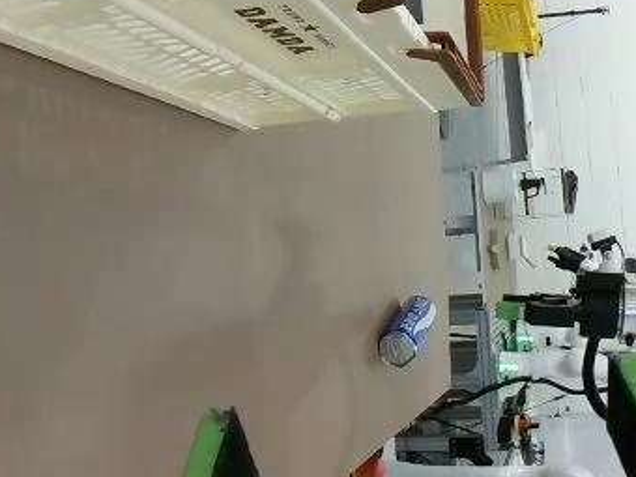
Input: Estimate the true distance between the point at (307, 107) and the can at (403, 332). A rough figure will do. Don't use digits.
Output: Forty-seven centimetres
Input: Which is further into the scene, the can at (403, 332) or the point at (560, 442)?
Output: The point at (560, 442)
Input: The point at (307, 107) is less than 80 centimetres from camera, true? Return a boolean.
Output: True
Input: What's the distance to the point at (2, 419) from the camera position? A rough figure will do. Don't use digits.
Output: Thirty-two centimetres
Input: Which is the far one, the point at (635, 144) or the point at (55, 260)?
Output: The point at (635, 144)
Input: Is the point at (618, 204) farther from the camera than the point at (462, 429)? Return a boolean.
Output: True
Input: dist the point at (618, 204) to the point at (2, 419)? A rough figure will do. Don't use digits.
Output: Four hundred sixty-seven centimetres
